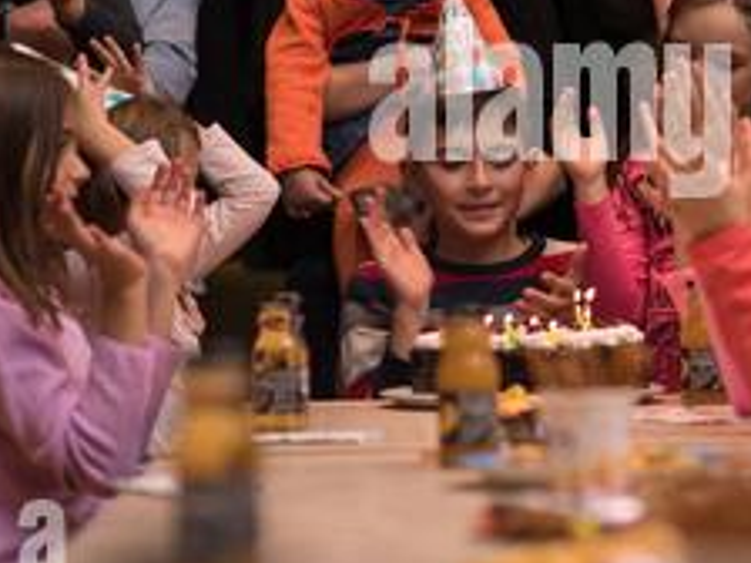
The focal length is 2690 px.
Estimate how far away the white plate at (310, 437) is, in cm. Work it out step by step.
Endpoints: (256, 438), (378, 438)
Actual size ≈ 15.4 cm
Size in pixels = 378 - 256 = 122 px
Distance from the camera = focal length * actual size / size in pixels = 2690 * 15.4 / 122 = 339.6 cm
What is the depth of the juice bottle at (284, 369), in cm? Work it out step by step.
Endpoints: (280, 293), (280, 428)
Actual size ≈ 17.8 cm
Size in pixels = 428 - 293 = 135 px
Distance from the camera = focal length * actual size / size in pixels = 2690 * 17.8 / 135 = 354.7 cm
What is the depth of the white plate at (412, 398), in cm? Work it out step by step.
Endpoints: (379, 396), (437, 399)
Actual size ≈ 8.6 cm
Size in pixels = sqrt((437 - 379)^2 + (399 - 396)^2) = 58 px
Distance from the camera = focal length * actual size / size in pixels = 2690 * 8.6 / 58 = 398.9 cm
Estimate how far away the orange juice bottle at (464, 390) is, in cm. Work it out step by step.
Endpoints: (466, 314), (469, 466)
Actual size ≈ 17.1 cm
Size in pixels = sqrt((469 - 466)^2 + (466 - 314)^2) = 152 px
Distance from the camera = focal length * actual size / size in pixels = 2690 * 17.1 / 152 = 302.6 cm
